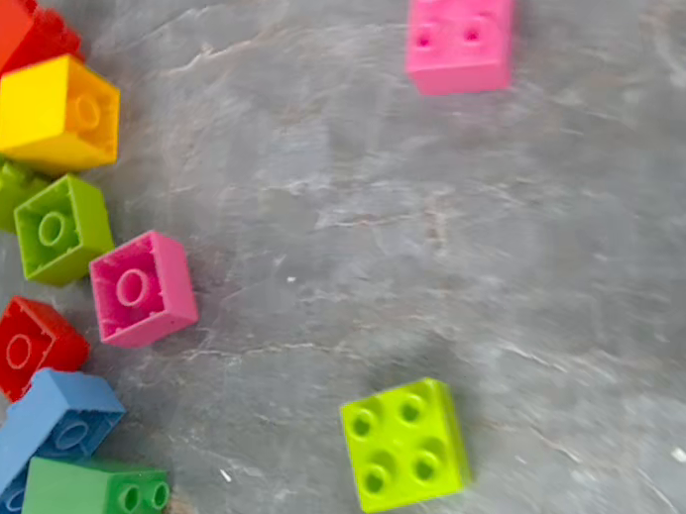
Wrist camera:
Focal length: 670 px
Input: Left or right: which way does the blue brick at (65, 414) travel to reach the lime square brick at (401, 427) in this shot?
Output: right
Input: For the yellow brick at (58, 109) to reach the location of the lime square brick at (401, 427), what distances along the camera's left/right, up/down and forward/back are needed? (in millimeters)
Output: right 132; down 108; back 69
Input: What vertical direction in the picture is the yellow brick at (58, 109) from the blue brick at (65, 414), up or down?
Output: up
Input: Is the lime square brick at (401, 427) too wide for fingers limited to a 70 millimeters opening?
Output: no
